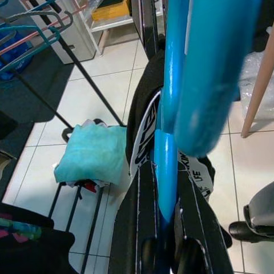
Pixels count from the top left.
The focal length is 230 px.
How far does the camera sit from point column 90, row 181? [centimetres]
93.4 centimetres.

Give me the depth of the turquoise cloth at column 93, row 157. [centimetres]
96.2 centimetres.

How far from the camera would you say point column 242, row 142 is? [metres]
0.997 metres.

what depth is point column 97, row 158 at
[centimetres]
96.0 centimetres.

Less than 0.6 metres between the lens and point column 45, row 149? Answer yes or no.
No.

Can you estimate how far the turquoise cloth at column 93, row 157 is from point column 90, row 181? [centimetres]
9.7 centimetres.

